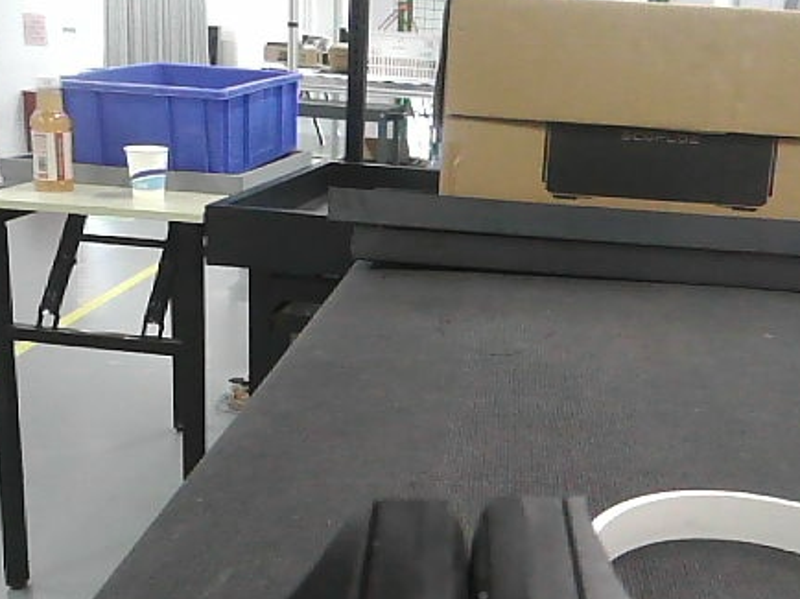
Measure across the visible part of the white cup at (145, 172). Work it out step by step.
Physical size ≈ 8.6 cm
Edge pixels: (145, 146), (145, 199)
Size in the image = 199 - 146 = 53 px
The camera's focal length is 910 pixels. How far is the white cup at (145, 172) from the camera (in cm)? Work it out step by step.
Distance = focal length · physical size / size in the image = 910 · 8.6 / 53 = 147.7 cm
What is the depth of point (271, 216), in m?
1.366
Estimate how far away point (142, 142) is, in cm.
155.4
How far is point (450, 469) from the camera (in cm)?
52.7
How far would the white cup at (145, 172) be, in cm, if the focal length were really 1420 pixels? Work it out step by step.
Distance = focal length · physical size / size in the image = 1420 · 8.6 / 53 = 230.4 cm
